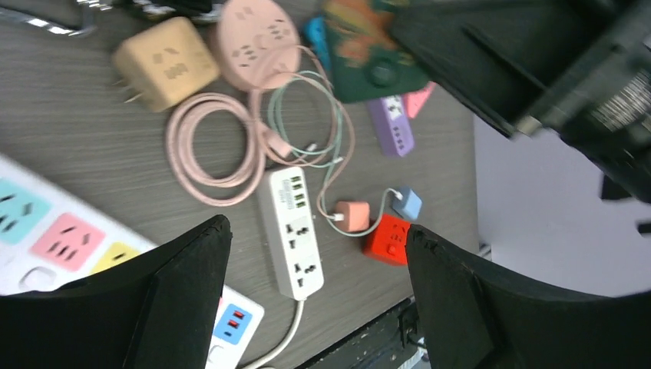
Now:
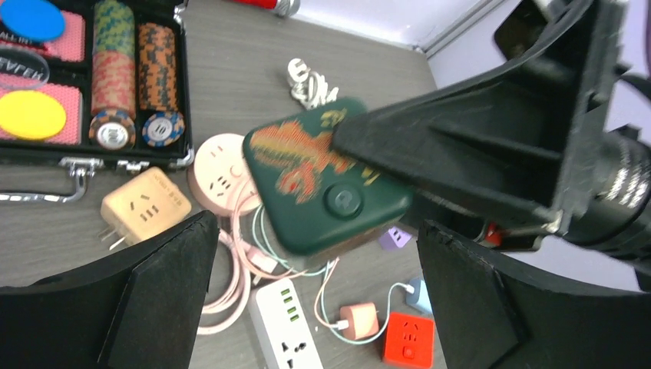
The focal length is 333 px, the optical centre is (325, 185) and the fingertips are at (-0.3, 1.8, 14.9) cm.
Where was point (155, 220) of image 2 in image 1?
[181, 80]
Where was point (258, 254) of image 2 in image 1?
[274, 137]
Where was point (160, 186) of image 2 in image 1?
[188, 42]
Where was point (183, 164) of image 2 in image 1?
[208, 21]
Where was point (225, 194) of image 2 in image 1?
[249, 66]
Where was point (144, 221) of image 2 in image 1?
[169, 79]
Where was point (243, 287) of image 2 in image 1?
[257, 167]
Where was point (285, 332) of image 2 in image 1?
[291, 216]
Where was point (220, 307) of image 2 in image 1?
[232, 183]
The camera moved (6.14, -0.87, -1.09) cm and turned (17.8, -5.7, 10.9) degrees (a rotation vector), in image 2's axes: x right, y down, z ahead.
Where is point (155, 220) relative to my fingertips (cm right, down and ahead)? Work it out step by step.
Same point in image 1: (181, 80)
Lens distortion: small
Corrected for the turn = (181, 80) rotated by (-17.8, 5.7, -10.9) degrees = (217, 212)
Disparity in x = 217 - 155 = 62 px
Pixels from centre = 217 - 325 = -108 px
Depth = (focal length × move right - pixels from centre × move ahead) / disparity = (333 × 6.14 - (-108) × (-1.09)) / 62 = (2044.62 - 117.72) / 62 = 1926.9 / 62 = 31.1 cm
Right of the camera ≈ -16.1 cm
Down from the camera ≈ 3.3 cm
Offset = (right, down, depth) - fingertips = (-16.1, 3.3, 31.1) - (-0.3, 1.8, 14.9) = (-15.8, 1.5, 16.2) cm
Between the fingers? no
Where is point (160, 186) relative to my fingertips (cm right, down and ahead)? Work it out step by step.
Same point in image 1: (188, 42)
Lens distortion: small
Corrected for the turn = (188, 42) rotated by (-17.8, 5.7, -10.9) degrees = (220, 178)
Disparity in x = 220 - 160 = 60 px
Pixels from centre = 220 - 325 = -105 px
Depth = (focal length × move right - pixels from centre × move ahead) / disparity = (333 × 6.14 - (-105) × (-1.09)) / 60 = (2044.62 - 114.45) / 60 = 1930.17 / 60 = 32.2 cm
Right of the camera = (x - centre x) × depth / focal length = (160 - 325) × 32.2 / 333 = -16.0 cm
Down from the camera = (y - centre y) × depth / focal length = (186 - 185) × 32.2 / 333 = 0.1 cm
Offset = (right, down, depth) - fingertips = (-16.0, 0.1, 32.2) - (-0.3, 1.8, 14.9) = (-15.7, -1.7, 17.3) cm
Between the fingers? no
